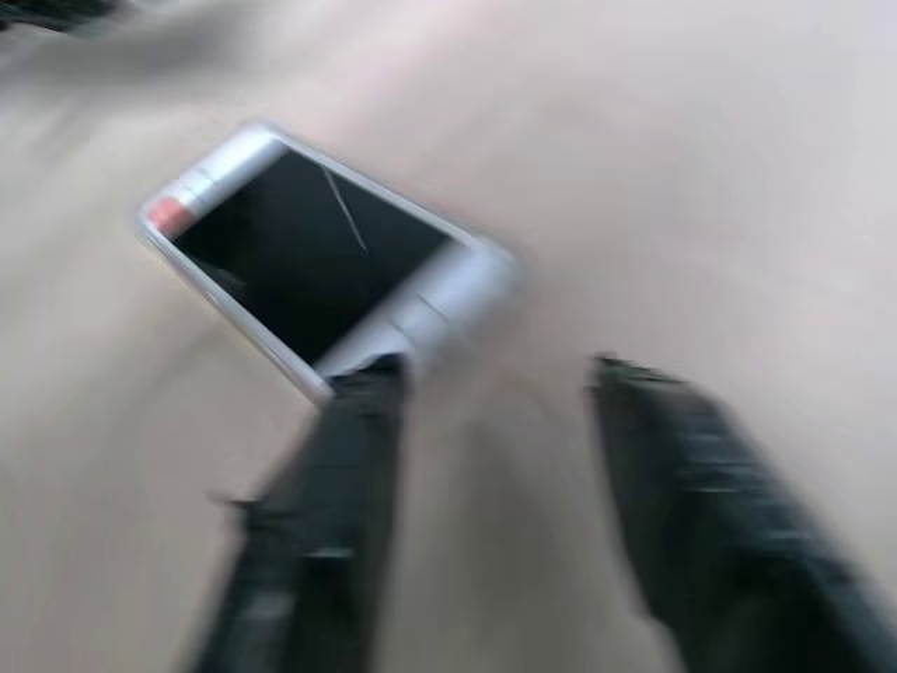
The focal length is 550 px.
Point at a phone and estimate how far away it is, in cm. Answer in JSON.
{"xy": [415, 297], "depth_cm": 14.1}
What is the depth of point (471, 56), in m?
0.207
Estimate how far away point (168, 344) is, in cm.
16.6
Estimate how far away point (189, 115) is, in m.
0.233
